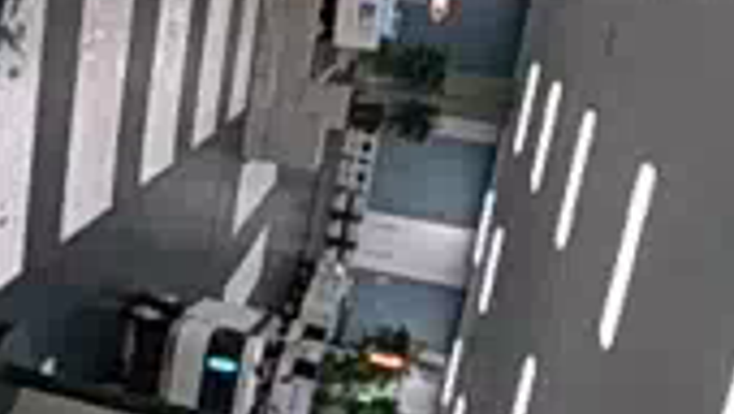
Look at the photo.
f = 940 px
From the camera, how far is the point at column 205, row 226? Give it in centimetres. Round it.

About 587 cm.

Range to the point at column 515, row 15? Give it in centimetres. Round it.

Looks like 1466 cm.

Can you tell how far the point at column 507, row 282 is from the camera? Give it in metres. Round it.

I'd estimate 11.37 m.

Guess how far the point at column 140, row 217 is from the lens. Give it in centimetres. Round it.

Estimated at 430 cm.

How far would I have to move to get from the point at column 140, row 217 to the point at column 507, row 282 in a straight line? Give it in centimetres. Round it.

Just about 758 cm.

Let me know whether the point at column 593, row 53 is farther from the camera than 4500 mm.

Yes.

